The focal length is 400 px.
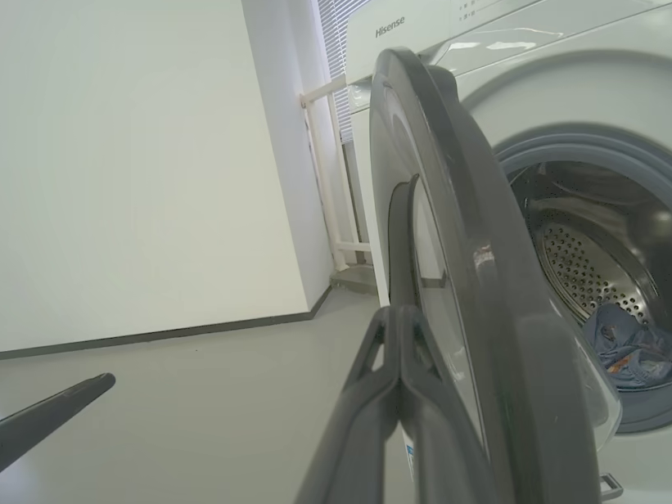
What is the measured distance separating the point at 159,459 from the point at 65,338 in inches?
46.68

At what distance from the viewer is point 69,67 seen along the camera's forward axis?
1614 mm

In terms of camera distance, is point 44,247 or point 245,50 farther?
point 44,247

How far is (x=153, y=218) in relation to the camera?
177.6cm

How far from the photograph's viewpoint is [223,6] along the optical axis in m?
1.489

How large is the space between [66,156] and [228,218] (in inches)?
27.40

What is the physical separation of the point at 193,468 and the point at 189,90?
131.5 centimetres

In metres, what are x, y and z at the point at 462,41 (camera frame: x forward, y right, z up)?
(0.404, 0.132, 0.222)

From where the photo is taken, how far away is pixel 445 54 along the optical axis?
426 millimetres

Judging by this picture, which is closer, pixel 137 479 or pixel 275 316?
pixel 137 479

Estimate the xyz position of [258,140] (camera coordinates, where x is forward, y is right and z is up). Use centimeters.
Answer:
(161.6, -30.1, 43.9)

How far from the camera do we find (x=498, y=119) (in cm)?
39.9

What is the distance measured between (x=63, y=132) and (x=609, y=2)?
1942 millimetres

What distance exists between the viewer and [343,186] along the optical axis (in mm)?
1860

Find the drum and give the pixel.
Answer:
[583, 262]

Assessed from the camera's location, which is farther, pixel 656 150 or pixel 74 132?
pixel 74 132

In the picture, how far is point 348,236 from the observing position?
1924mm

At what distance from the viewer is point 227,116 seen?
160.0 cm
